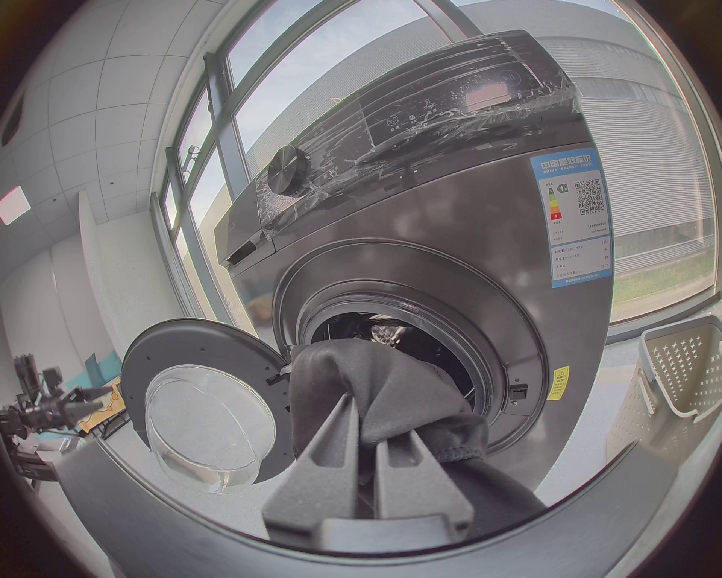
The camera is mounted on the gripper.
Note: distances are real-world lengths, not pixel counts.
The Euclidean distance from pixel (255, 295) to pixel (317, 336) measures 6 inches.
Between pixel (317, 336) and pixel (363, 166), the one more in the foreground is pixel (363, 166).
The distance between the lens and pixel (255, 295) is 14 inches.
Pixel (225, 203) has a depth from the camera of 51 inches.
From the viewpoint of this photo, pixel (287, 301) is 12 inches away.
Pixel (383, 119) is at a depth of 5 inches.
